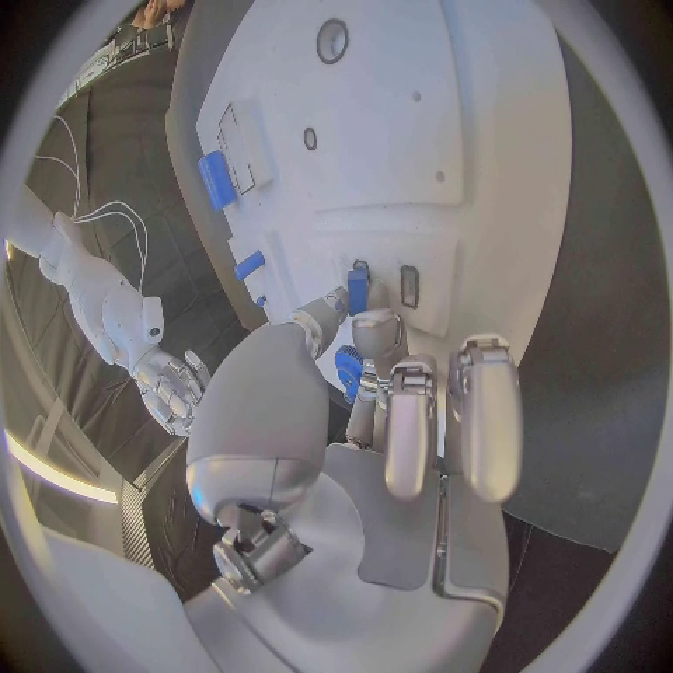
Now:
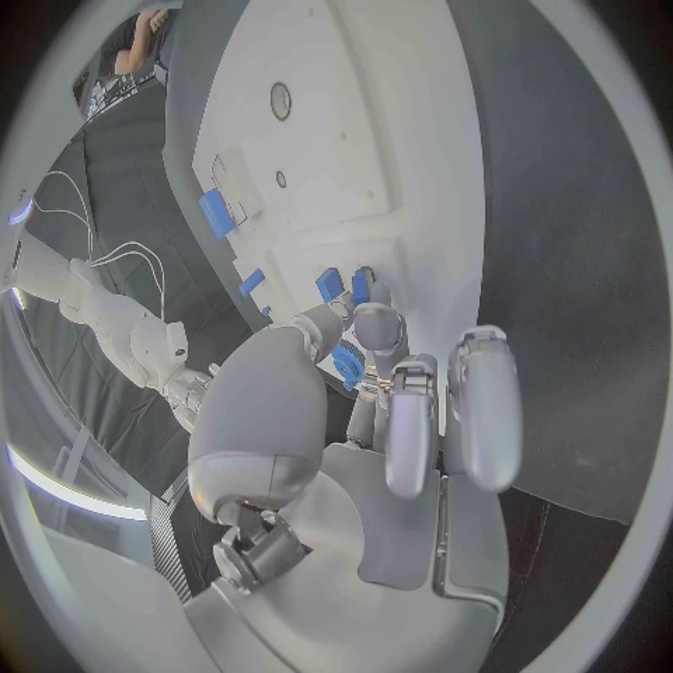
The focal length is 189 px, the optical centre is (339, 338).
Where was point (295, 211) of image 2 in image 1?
[322, 181]
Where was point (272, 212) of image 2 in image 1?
[288, 182]
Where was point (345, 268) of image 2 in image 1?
[379, 264]
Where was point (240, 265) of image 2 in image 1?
[236, 245]
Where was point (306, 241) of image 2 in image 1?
[327, 224]
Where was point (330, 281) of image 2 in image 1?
[355, 277]
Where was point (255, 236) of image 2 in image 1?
[260, 212]
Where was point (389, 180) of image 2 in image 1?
[464, 167]
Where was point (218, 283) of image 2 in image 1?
[207, 265]
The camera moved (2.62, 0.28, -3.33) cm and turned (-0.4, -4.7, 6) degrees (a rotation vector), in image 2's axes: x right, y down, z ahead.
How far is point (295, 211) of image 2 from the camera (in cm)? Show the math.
Match in image 1: (322, 181)
Lens distortion: too large to triangulate
Depth ~ 14.3 cm
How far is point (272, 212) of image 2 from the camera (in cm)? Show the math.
Match in image 1: (288, 182)
Lens distortion: too large to triangulate
Depth ~ 17.0 cm
